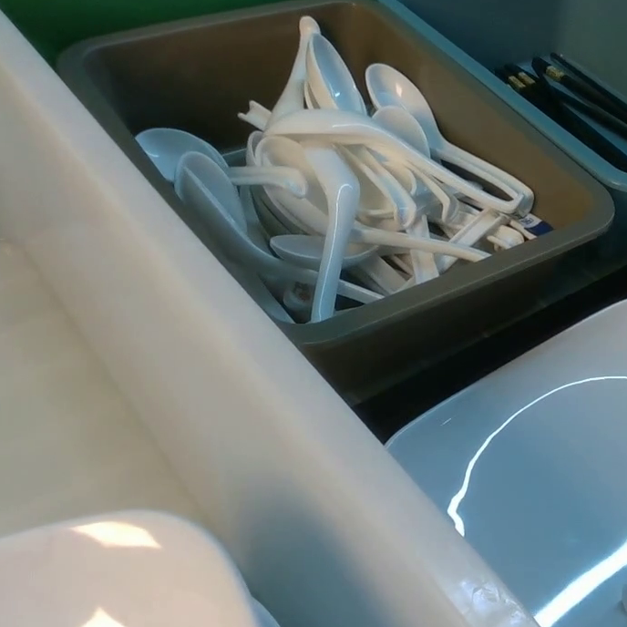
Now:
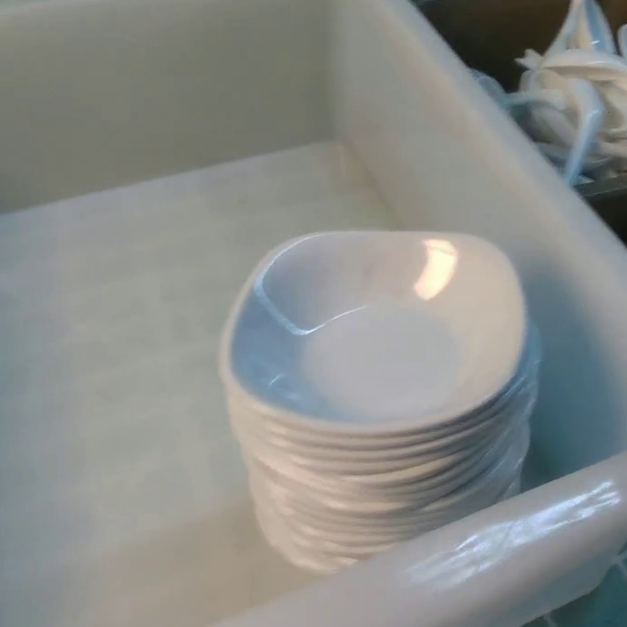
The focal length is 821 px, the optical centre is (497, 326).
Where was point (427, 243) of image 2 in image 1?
[89, 531]
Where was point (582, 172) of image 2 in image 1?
[343, 273]
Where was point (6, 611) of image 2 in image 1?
out of view
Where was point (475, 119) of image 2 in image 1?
[173, 259]
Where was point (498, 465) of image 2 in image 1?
out of view
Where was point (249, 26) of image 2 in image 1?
out of view
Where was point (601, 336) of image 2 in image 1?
[392, 608]
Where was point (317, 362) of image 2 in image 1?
out of view
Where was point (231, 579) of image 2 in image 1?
out of view
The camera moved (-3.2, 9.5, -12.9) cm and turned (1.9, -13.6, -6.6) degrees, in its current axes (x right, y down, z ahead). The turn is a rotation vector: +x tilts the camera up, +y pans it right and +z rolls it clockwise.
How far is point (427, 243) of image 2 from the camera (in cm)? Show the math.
Match in image 1: (89, 531)
Lens distortion: small
Corrected for the turn = (89, 531) rotated by (-1.9, 13.6, 6.6) degrees = (288, 507)
Shift in y = 507 - 243 = 264 px
Pixels from centre = 507 - 326 = 181 px
Depth = (focal length × move down - pixels from centre × move ahead) / shift = (821 × 9.5 - 181 × (-12.9)) / 264 = (7799.5 - (-2334.9)) / 264 = 10134.4 / 264 = 38.4 cm
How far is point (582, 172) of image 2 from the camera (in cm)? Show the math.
Match in image 1: (343, 273)
Lens distortion: small
Corrected for the turn = (343, 273) rotated by (-1.9, 13.6, 6.6) degrees = (545, 295)
Shift in y = 295 - 172 = 123 px
Pixels from centre = 295 - 326 = -31 px
Depth = (focal length × move down - pixels from centre × move ahead) / shift = (821 × 9.5 - (-31) × (-12.9)) / 123 = (7799.5 - 399.9) / 123 = 7399.6 / 123 = 60.2 cm
